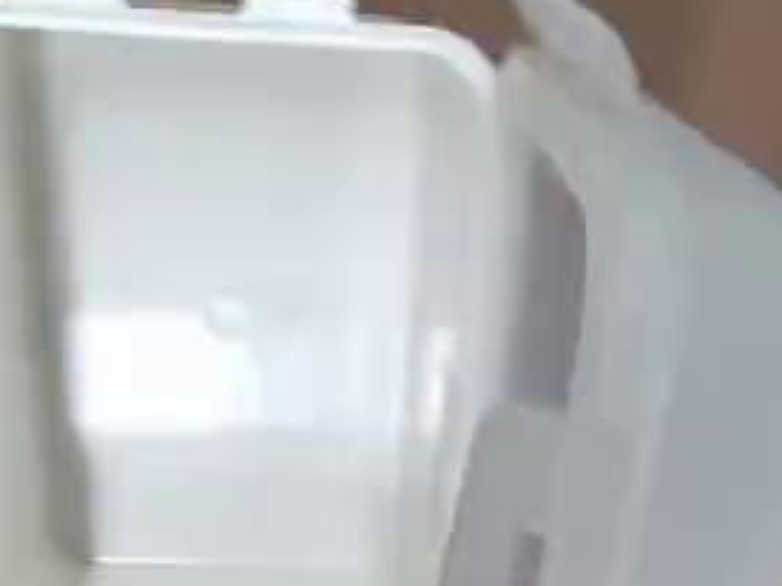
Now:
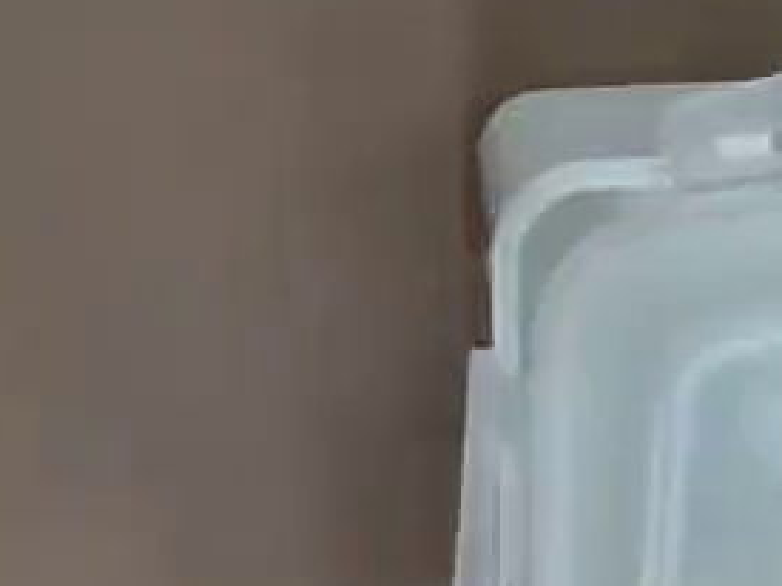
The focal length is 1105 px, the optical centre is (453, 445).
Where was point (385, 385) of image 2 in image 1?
out of view
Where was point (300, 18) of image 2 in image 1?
out of view
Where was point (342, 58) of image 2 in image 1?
out of view
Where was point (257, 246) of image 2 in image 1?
out of view
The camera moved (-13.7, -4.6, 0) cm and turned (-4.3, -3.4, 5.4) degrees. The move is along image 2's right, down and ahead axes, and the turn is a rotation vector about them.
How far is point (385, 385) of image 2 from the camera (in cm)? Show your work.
Match in image 1: out of view, so can't triangulate
Estimated depth ≈ 37.5 cm
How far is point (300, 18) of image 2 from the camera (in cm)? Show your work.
Match in image 1: out of view, so can't triangulate
Estimated depth ≈ 31.3 cm
